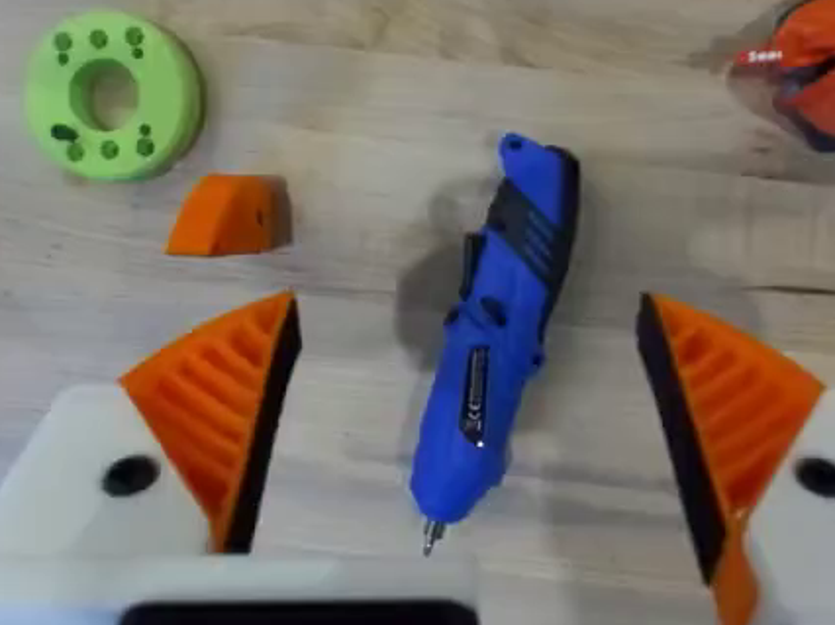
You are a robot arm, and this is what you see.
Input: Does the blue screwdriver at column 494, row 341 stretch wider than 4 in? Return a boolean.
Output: false
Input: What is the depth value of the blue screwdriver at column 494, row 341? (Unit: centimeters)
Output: 35.7 cm
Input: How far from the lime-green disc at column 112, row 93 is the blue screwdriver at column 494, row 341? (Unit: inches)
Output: 9.7 in
